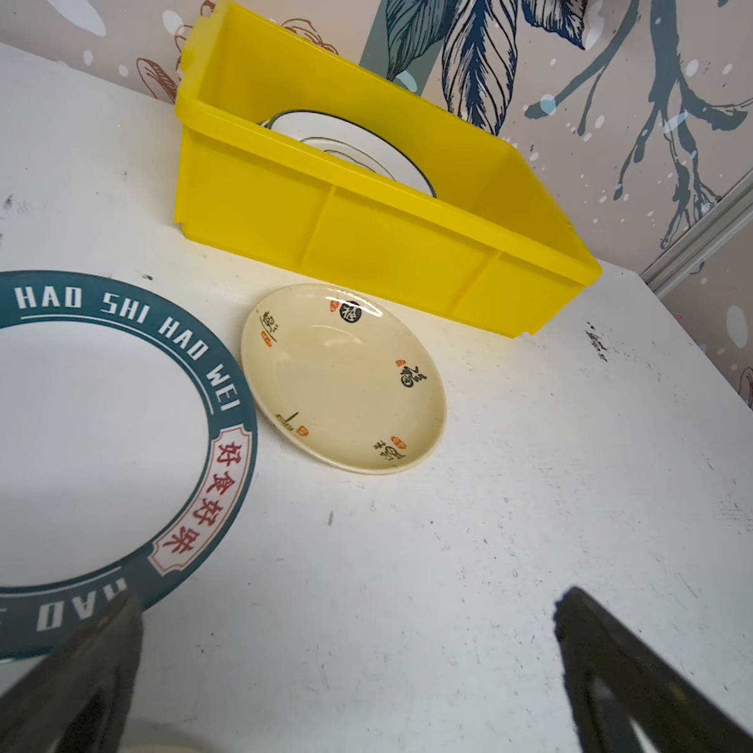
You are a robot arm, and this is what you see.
Query: Would a small pan to the left move the teal-rimmed lettered plate located at (4, 450) closer to the edge of the picture?
Result: No.
Query: Suppose the teal-rimmed lettered plate located at (4, 450) moved straight down the image without any sideways drift. Would it end up in the left half of the frame?
Result: Yes.
